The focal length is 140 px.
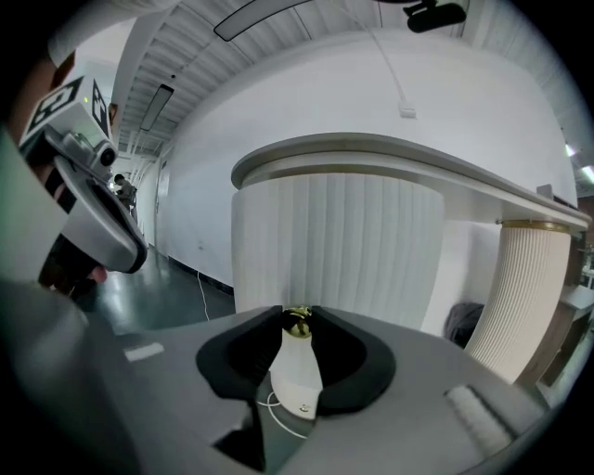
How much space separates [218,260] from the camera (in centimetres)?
121.2

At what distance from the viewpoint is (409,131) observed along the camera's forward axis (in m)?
0.515

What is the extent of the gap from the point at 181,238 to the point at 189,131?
64.76 inches

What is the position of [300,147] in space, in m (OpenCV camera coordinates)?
(0.002, -0.100, 0.140)

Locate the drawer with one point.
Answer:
(333, 260)

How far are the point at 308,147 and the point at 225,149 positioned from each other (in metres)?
1.397

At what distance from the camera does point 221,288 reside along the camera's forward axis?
1.240 meters

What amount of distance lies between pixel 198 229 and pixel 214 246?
1.241 ft

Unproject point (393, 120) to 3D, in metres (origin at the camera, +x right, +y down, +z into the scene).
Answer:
(0.520, -0.643, 0.540)

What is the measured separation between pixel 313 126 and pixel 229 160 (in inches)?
30.45

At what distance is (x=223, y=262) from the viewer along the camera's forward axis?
1.182 metres

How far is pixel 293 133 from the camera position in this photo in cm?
79.9

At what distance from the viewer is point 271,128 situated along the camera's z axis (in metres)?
0.871

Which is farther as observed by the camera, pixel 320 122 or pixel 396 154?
pixel 320 122

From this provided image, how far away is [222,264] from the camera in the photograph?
1192 millimetres

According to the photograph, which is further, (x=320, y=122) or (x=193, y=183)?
(x=193, y=183)

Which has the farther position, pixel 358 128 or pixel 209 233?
pixel 209 233

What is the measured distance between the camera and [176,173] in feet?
5.427
